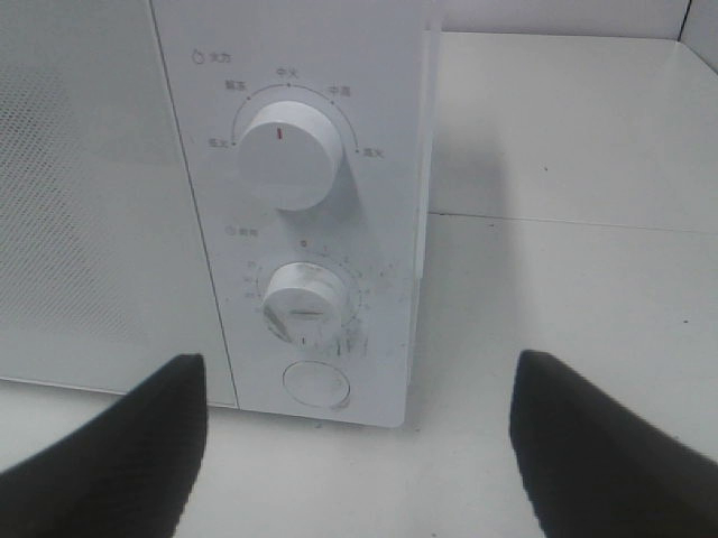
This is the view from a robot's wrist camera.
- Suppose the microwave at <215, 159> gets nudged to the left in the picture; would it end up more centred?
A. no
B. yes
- A. no
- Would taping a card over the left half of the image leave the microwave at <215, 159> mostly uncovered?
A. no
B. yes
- A. no
